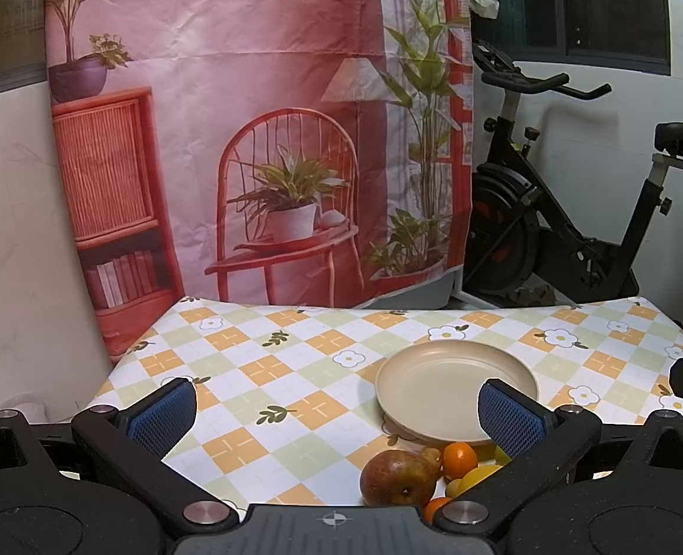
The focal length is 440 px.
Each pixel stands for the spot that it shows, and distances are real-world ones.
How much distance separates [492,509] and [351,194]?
1.17 meters

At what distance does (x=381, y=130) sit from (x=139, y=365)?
0.91m

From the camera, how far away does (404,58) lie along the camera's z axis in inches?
45.36

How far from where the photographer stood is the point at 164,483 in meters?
0.07

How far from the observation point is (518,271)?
1.53 m

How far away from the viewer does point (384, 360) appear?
591 mm

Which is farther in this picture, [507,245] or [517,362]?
[507,245]

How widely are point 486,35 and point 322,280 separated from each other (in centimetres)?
139.7

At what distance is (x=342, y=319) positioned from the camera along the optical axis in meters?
0.70

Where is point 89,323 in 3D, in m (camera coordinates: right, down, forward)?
(-0.731, 0.133, 1.122)

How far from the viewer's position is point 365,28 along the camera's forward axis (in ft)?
3.42

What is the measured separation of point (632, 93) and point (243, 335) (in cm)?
149.1

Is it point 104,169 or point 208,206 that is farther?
point 208,206

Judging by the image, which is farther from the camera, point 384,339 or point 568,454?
point 384,339

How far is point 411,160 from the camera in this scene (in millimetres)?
1292

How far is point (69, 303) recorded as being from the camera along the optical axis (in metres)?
1.07

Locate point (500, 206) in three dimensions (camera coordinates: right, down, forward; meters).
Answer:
(0.568, -0.253, 1.487)
